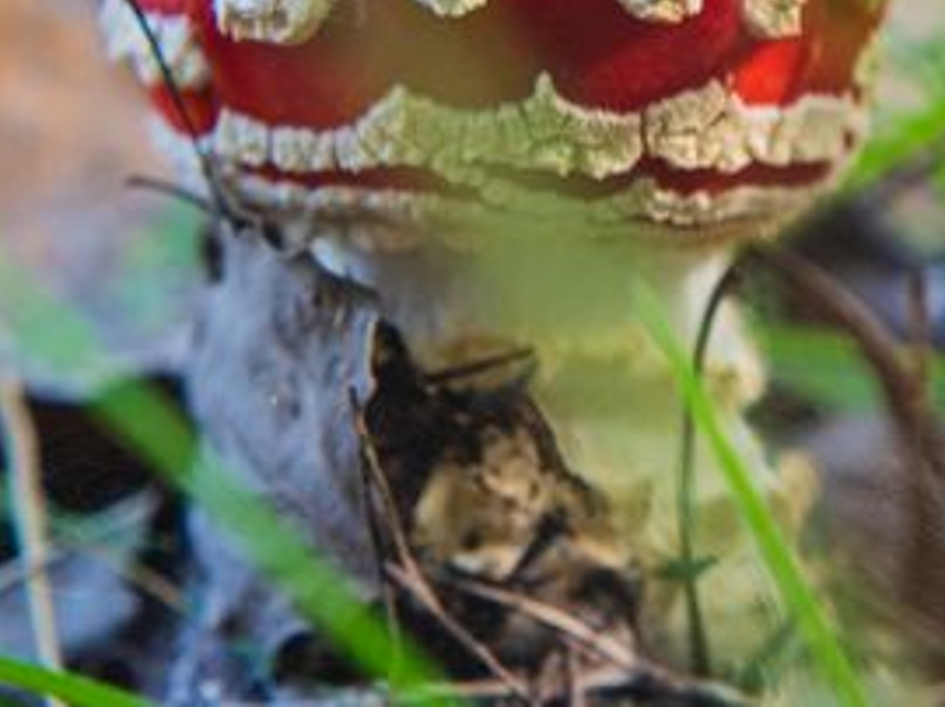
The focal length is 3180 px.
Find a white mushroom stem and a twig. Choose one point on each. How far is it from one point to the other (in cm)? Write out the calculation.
White mushroom stem: at (614, 393), depth ~ 23.2 cm
Twig: at (404, 554), depth ~ 21.5 cm
Gap in the image plane ~ 1.6 cm
Depth gap = 23.2 - 21.5 = 1.7 cm
Total distance = sqrt(gap in the image plane**2 + depth gap**2) = sqrt(1.6**2 + 1.7**2) = 2.3 cm
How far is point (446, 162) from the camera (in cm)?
20.8
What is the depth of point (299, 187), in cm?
21.2
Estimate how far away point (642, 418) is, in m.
0.23
